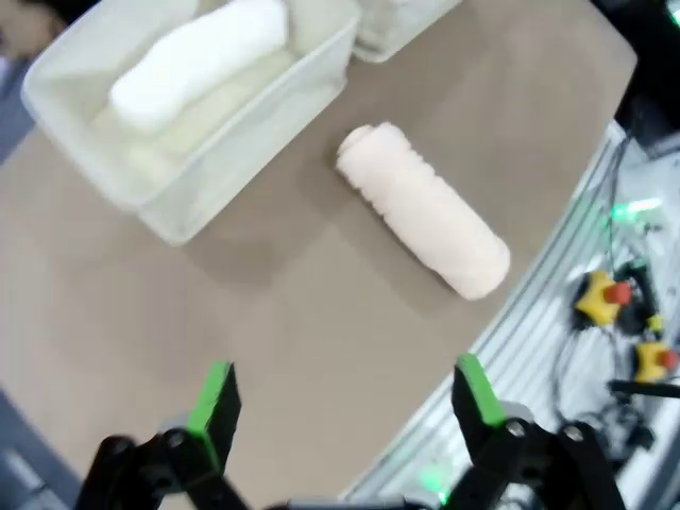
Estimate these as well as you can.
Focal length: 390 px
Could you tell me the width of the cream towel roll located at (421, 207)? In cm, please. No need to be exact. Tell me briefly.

Approximately 7cm.

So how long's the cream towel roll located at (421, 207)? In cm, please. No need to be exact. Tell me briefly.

around 21cm

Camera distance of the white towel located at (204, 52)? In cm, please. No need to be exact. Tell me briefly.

Approximately 34cm.

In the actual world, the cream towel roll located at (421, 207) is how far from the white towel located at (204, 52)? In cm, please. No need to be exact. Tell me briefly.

About 27cm.

